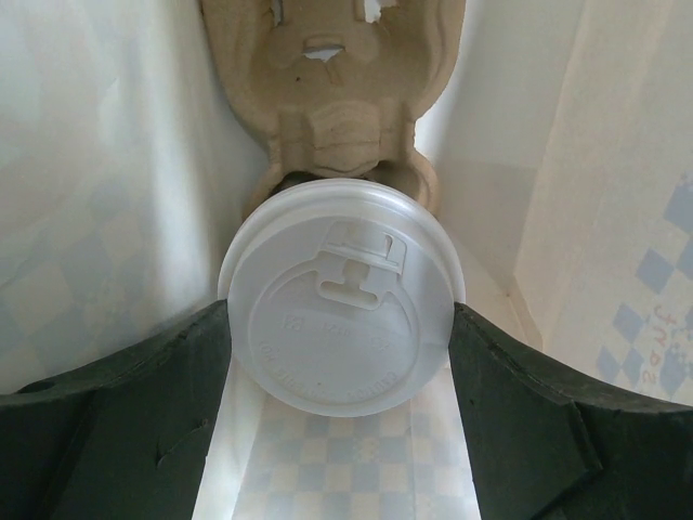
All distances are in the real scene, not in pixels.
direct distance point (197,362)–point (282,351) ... 3.8 cm
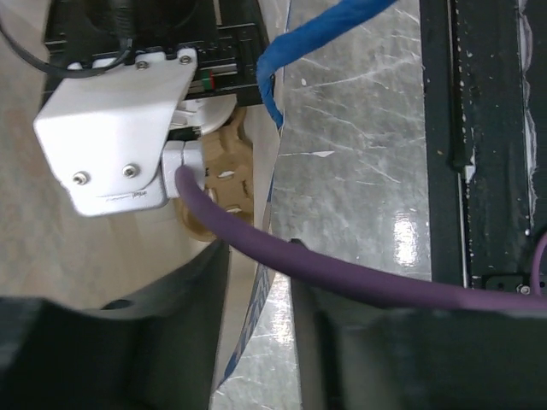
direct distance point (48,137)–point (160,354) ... 10.8 cm
